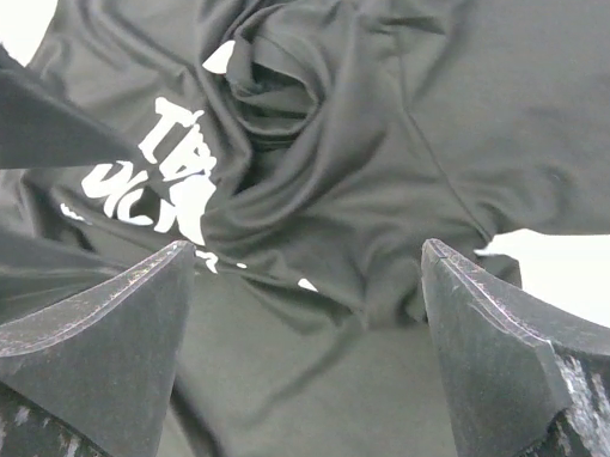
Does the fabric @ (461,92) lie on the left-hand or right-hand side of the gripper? right
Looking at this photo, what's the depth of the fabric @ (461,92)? 254mm
